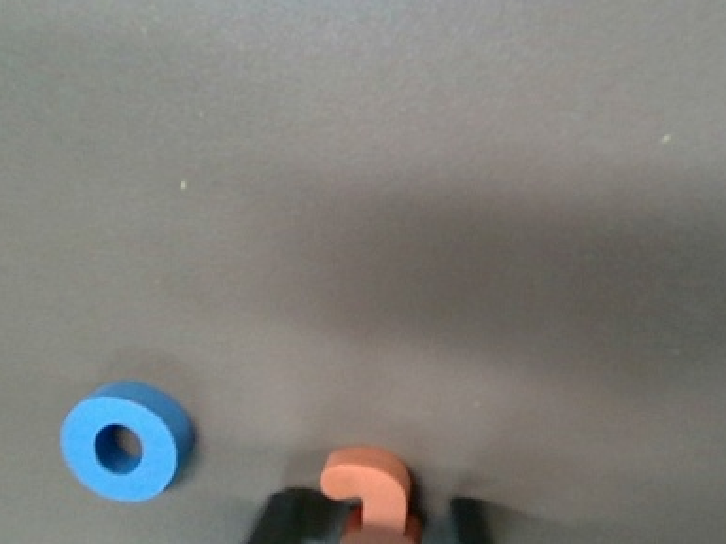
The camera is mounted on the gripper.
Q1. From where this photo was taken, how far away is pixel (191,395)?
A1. about 15.7 cm

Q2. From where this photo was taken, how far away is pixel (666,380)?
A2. about 13.8 cm

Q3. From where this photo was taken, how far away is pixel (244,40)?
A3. about 13.6 cm

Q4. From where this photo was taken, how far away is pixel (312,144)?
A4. about 13.9 cm

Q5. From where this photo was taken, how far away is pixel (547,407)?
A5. about 14.4 cm

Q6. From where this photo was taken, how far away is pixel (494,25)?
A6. about 12.7 cm

